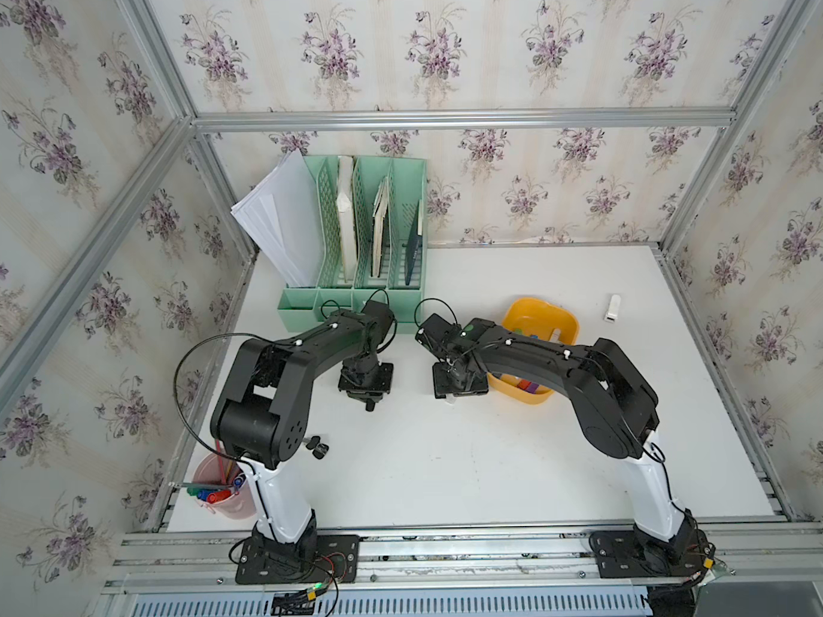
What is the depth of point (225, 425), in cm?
50.3
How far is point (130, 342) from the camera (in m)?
0.81
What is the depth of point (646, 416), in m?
0.56
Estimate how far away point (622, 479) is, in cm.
61.7
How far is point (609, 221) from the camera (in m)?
1.23
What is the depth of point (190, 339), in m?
0.99
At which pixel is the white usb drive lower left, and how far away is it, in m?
(363, 450), 0.898 m
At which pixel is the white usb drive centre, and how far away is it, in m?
(438, 410), 0.924 m
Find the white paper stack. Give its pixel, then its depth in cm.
(284, 215), 96.5 cm
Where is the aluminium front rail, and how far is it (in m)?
(424, 562), 0.752 m
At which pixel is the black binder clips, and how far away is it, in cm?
(320, 452), 85.7 cm
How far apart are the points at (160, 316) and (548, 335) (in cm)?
84.2
